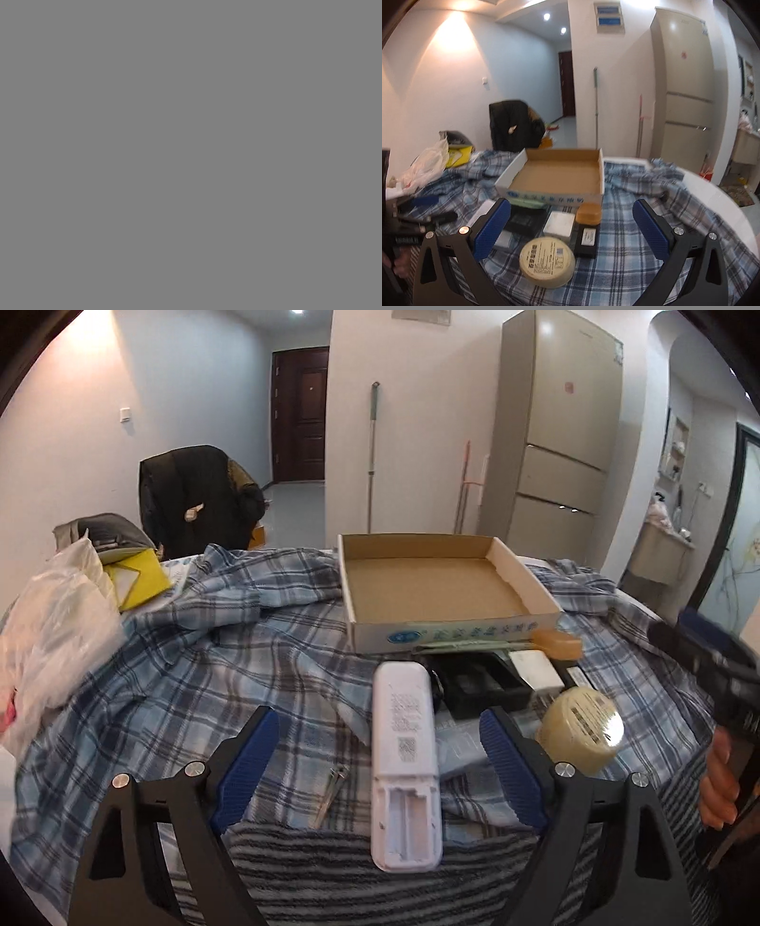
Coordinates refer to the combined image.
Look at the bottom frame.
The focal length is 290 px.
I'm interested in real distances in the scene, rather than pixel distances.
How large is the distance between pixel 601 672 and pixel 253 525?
4.903ft

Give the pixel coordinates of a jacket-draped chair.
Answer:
[190, 495]

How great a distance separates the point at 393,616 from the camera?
1.035ft

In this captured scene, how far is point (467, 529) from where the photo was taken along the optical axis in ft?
5.58

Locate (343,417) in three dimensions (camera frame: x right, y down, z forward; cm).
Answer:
(-20.2, -116.0, 127.3)

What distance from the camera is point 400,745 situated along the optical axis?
166 millimetres

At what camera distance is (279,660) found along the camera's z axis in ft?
0.82

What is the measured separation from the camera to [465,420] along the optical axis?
4.153ft

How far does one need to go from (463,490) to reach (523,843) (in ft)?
4.97

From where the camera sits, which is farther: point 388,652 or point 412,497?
point 412,497

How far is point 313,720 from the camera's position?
0.710ft

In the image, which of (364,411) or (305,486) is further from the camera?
(305,486)

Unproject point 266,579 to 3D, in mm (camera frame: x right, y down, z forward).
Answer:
(-133, -59, 324)

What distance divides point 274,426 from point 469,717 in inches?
177.62

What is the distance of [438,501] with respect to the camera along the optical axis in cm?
159.5

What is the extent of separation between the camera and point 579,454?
927 millimetres

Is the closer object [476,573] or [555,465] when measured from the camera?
[476,573]

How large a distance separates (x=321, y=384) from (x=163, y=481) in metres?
3.28
